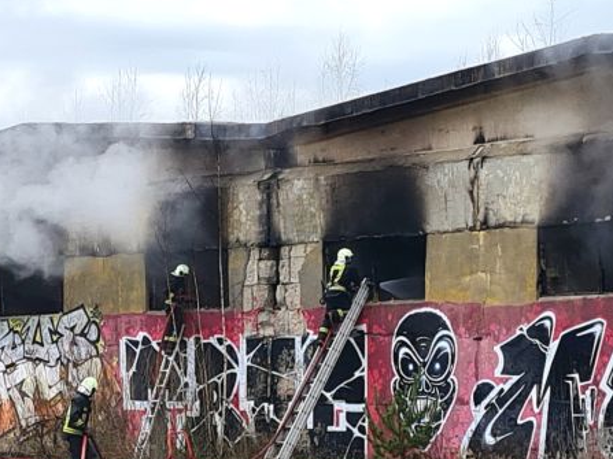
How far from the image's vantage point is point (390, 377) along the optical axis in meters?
25.2

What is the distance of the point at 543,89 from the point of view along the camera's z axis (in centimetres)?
2407

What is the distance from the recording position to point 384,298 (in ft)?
88.3

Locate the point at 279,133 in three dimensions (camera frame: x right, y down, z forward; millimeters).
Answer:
(-442, -1519, 26865)

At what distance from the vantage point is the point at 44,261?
30.1m

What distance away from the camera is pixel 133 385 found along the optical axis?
2823 cm

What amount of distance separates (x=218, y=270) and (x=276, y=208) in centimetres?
152

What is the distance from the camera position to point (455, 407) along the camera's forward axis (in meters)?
24.5

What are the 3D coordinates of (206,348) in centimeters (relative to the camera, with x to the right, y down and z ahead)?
(-162, 194, 2732)

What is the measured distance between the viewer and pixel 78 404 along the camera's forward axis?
19.6 metres

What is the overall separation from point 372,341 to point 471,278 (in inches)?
75.3

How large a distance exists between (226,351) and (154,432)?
6.17 feet

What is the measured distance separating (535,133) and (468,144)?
44.8 inches

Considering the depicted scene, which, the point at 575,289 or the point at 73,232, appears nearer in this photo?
the point at 575,289

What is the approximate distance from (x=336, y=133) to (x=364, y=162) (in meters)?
0.69

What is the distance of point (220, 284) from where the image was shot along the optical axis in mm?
27459

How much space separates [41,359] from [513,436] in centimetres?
971

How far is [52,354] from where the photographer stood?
29614 millimetres

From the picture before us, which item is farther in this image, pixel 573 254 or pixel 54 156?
pixel 54 156

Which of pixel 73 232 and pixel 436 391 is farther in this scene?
pixel 73 232

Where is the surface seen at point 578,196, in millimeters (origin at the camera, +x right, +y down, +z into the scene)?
(3680, -440, 23534)
